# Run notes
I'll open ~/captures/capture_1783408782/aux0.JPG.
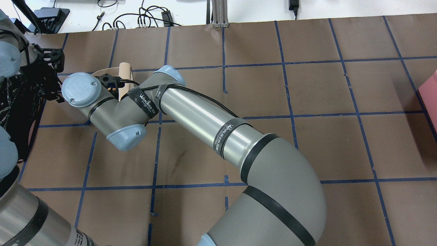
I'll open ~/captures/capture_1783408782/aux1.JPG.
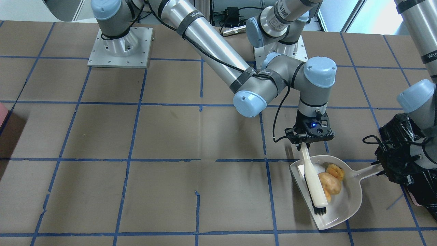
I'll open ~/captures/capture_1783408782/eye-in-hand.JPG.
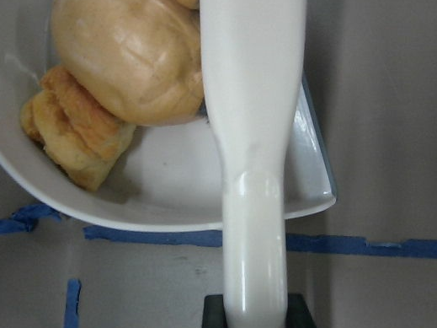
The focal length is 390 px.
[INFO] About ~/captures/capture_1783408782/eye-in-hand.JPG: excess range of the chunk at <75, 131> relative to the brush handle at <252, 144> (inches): 3
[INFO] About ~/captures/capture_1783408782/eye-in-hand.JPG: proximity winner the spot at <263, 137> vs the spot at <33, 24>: spot at <263, 137>
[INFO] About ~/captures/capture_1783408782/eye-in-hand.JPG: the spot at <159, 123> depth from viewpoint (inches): 8
